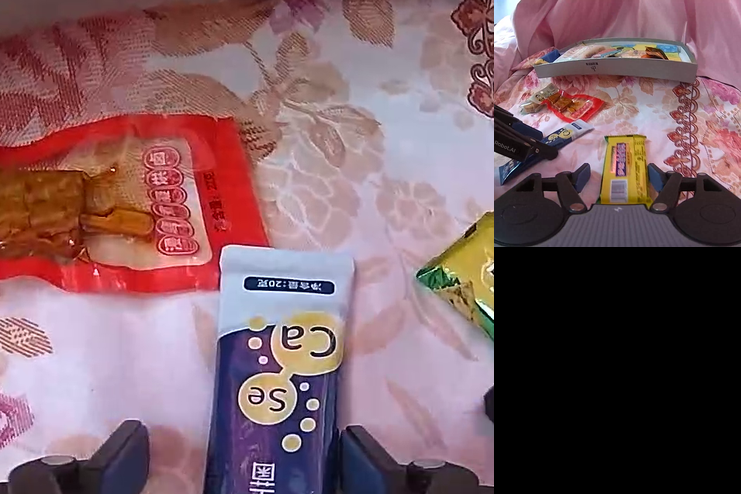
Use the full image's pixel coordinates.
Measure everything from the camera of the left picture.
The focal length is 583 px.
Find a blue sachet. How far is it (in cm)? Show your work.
Position in the image: (276, 426)
Edge pixels: (212, 420), (337, 431)
Size in pixels = √((337 - 212)² + (431 - 420)²) = 125 px
Actual size ≈ 3.2 cm
Distance = focal length · actual size / size in pixels = 583 · 3.2 / 125 = 14.9 cm
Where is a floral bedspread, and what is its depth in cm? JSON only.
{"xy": [431, 139], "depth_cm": 24.7}
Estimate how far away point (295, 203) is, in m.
0.212
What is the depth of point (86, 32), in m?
0.203
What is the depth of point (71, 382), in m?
0.166
